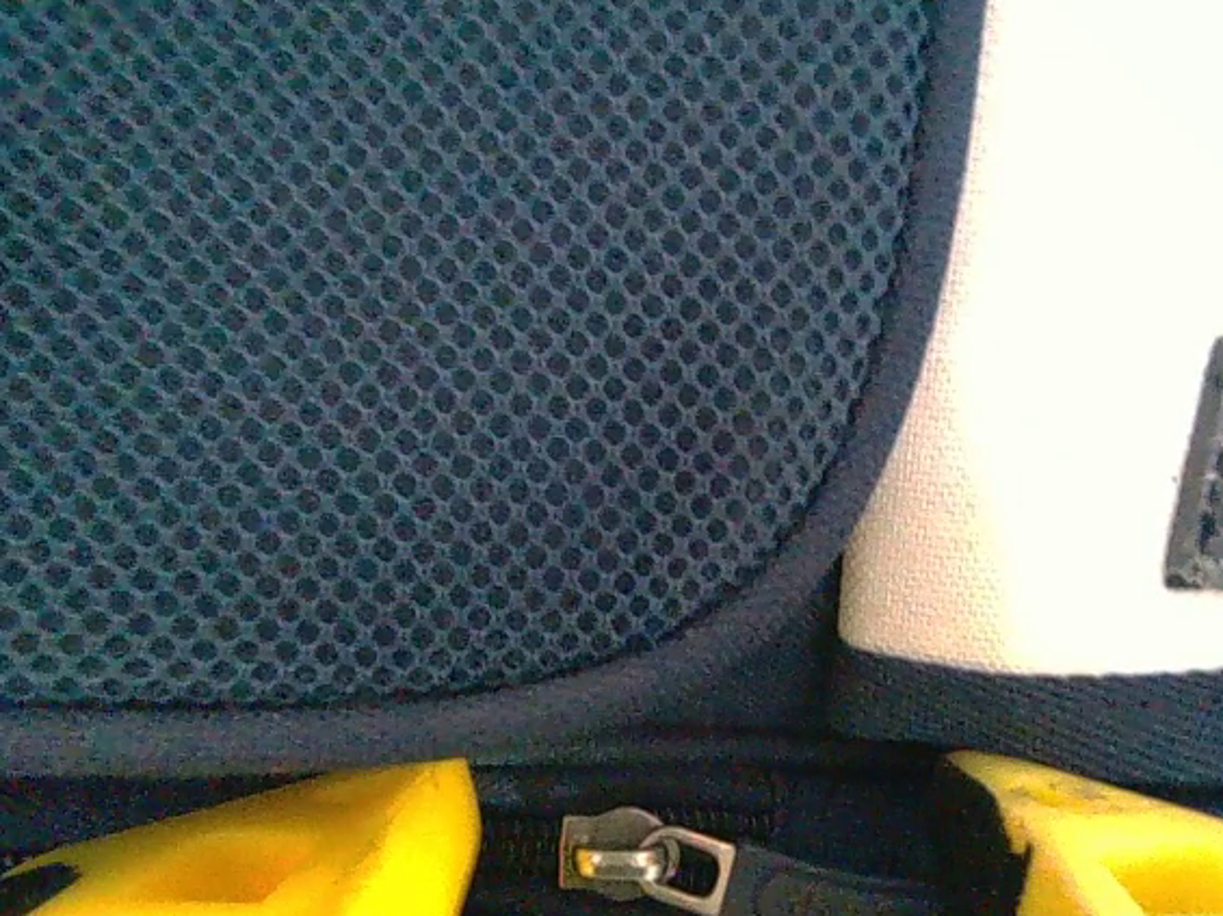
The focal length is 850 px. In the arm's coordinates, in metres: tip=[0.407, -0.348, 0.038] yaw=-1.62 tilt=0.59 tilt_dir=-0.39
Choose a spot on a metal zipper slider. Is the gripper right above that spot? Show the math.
Metal zipper slider: pixel (624, 856)
Going straight down, the gripper lands at: (692, 795)
Gap right in the picture ≈ -0.008 m
Gap up in the picture ≈ -0.004 m
Picture right, in the arm's axes = (cos(yaw), sin(yaw)) = (cos(-1.62), sin(-1.62)) = (-0.049, -0.999)
Picture up, in the arm's axes = (-sin(yaw), cos(yaw)) = (0.999, -0.049)
Move = gap right × picture right + gap up × picture up = -0.008 × (-0.049, -0.999) + (-0.004) × (0.999, -0.049) = (-0.004, 0.008) m
Target = tip + move = (0.407, -0.348) + (-0.004, 0.008) = (0.403, -0.340) m
Length of the move = √((-0.004)² + 0.008²) = 0.009 m
Lined up (within 0.02 m)? 0.009 < 0.02, so yes
